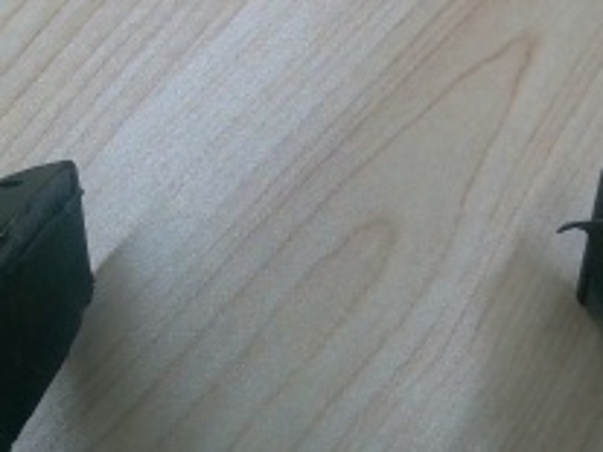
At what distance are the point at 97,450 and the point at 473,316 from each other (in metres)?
0.060

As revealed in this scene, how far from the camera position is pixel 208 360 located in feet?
0.319

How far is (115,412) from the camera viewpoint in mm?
94

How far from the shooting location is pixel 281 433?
93 mm

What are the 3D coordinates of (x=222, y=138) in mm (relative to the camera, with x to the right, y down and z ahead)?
(-14, -16, 112)

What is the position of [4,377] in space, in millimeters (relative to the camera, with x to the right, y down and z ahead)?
(-32, 16, 68)

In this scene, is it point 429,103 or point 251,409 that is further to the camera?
point 429,103

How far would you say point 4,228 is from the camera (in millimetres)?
71

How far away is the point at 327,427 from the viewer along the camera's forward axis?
94mm

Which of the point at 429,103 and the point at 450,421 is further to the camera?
the point at 429,103

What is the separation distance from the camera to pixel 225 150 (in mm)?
112

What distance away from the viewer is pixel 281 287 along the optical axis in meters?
0.102

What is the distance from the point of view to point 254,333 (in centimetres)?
9.9

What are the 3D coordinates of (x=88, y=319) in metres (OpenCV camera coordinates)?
(-0.034, 0.015, 0.099)

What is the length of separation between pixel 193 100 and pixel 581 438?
0.084 metres

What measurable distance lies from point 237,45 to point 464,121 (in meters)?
0.045

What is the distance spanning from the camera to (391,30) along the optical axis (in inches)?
4.84

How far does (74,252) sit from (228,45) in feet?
0.179

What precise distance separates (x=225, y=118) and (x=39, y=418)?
0.058 metres
